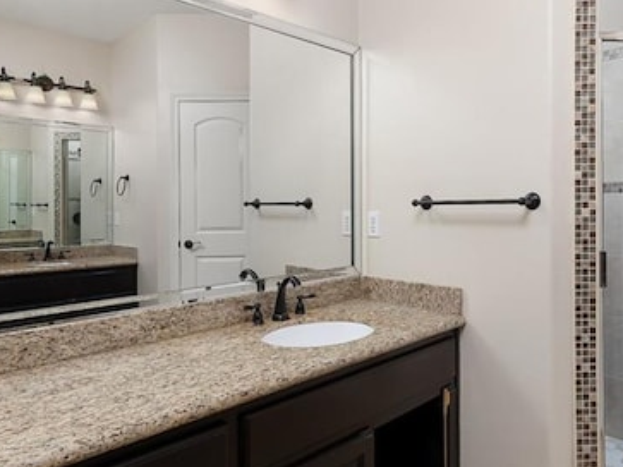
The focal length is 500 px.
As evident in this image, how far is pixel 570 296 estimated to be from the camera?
66.8 inches

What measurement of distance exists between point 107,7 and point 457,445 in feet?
6.57

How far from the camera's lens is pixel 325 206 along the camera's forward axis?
2.29m

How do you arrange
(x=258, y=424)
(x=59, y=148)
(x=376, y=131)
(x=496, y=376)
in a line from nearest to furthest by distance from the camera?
(x=258, y=424)
(x=59, y=148)
(x=496, y=376)
(x=376, y=131)

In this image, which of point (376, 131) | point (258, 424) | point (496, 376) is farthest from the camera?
point (376, 131)

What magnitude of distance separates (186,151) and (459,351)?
1298 millimetres

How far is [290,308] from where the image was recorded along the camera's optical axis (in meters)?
2.08

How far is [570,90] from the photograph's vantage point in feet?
5.46

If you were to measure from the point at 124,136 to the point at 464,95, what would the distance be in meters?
1.25

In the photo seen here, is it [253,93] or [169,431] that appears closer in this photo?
[169,431]

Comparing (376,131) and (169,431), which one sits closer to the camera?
(169,431)

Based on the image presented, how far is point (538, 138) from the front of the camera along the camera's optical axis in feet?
5.62

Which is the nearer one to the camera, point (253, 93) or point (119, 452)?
point (119, 452)

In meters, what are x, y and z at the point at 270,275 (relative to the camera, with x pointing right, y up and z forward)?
(-0.16, -0.17, 2.10)

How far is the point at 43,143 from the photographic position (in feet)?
4.99

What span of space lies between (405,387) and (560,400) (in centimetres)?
55

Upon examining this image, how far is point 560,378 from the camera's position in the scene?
5.66ft

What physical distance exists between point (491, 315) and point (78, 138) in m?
1.54

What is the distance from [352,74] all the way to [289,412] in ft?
5.19

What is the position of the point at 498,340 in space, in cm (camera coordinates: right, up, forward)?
(72, -41, 187)

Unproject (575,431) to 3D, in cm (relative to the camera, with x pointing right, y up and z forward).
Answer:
(93, -70, 172)

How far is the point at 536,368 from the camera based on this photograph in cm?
176

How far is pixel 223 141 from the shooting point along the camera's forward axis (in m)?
1.95
